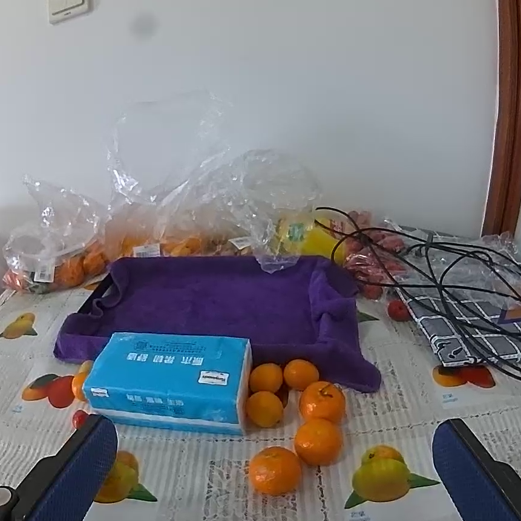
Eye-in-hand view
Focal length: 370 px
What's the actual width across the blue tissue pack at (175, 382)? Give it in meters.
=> approximately 0.094 m
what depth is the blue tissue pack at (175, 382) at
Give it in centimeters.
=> approximately 32.0 cm
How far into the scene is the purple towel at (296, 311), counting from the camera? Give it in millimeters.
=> approximately 493 mm
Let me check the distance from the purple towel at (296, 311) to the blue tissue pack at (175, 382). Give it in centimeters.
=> approximately 21.9 cm
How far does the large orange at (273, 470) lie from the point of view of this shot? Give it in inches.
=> approximately 10.9 in
